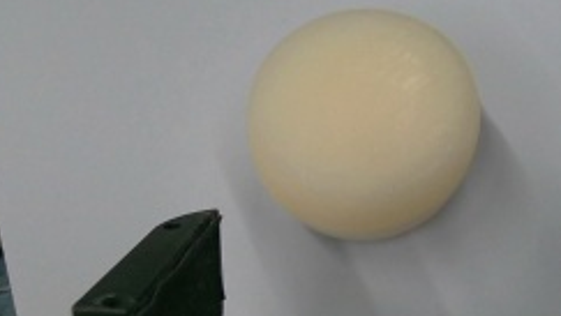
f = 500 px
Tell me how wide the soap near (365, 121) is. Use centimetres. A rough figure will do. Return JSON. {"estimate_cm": 6}
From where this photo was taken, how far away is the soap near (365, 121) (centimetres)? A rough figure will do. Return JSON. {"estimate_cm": 13}
